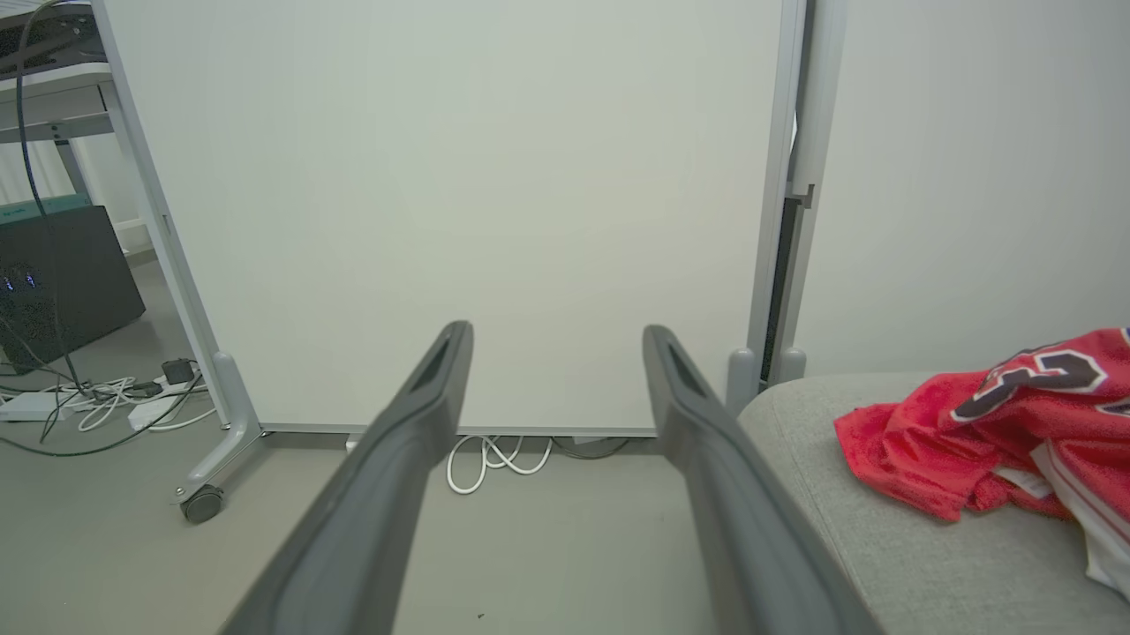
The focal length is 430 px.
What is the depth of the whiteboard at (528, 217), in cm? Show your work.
True size: about 95.2 cm
Endpoints: (173, 217), (760, 217)
Apparent size = 760 - 173 = 587 px
Depth = focal length * true size / apparent size = 430 * 95.2 / 587 = 69.7 cm
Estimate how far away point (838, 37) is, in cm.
52.5
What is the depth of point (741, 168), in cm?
60.1
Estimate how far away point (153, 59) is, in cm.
61.0
